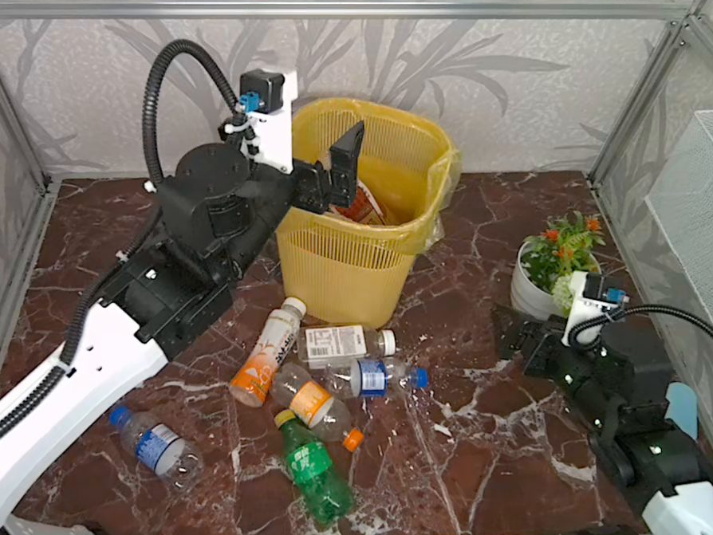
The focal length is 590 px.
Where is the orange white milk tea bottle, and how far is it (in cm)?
(250, 385), 87.7 cm
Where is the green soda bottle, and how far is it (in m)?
(330, 502), 0.773 m
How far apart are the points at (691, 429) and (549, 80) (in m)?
0.63
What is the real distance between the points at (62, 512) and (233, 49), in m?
0.78
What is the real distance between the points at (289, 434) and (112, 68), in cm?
71.0
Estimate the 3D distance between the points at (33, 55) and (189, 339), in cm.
79.0
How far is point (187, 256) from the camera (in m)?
0.49
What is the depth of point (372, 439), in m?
0.89
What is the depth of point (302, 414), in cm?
86.1
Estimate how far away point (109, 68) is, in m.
1.07
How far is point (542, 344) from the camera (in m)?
0.69
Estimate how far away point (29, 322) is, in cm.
101.7
